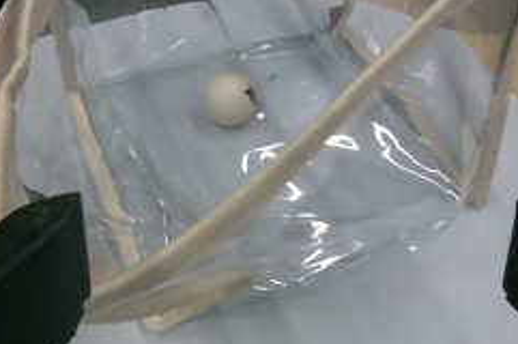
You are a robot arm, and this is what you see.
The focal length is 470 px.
Input: How wide is the little white ball from the gripper's point of view?
Output: That'd be about 39 millimetres.
